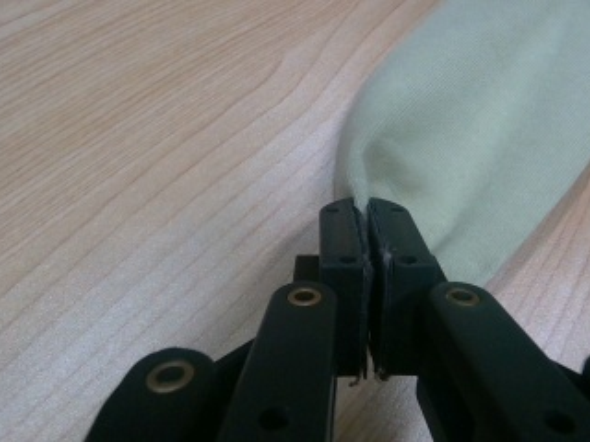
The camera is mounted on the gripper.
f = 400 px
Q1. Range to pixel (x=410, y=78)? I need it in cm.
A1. Around 10.9 cm.

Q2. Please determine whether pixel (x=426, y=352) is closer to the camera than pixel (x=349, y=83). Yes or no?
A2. Yes.

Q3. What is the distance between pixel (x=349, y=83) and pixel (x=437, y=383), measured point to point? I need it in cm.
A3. Around 10.5 cm.

